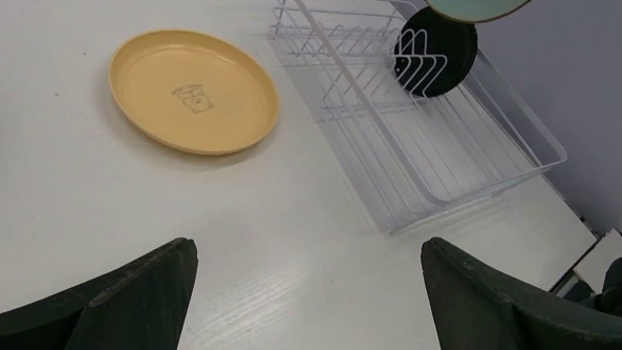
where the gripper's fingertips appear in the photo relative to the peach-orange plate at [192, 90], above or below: Below.
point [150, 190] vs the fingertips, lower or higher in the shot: Higher.
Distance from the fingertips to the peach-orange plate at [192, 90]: 42.0 centimetres.
